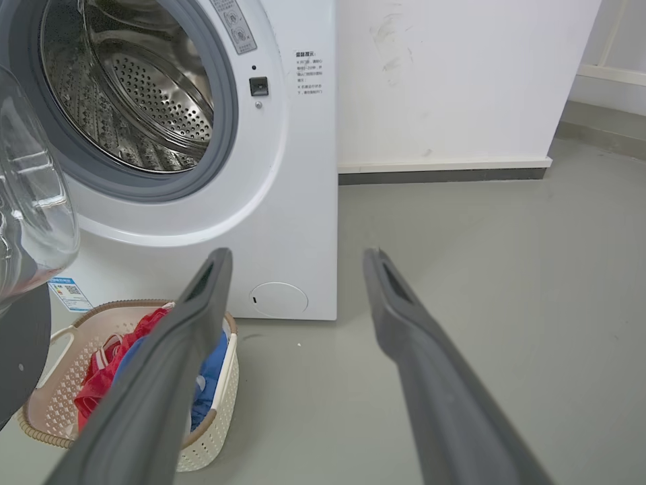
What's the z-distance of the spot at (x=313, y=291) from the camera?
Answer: 0.627 meters
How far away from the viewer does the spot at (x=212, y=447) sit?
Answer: 0.470 meters
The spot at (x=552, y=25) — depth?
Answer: 0.861 meters
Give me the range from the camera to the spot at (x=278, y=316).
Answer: 0.682 meters
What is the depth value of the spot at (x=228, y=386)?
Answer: 0.465 meters
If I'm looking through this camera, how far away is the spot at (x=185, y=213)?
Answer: 0.534 meters
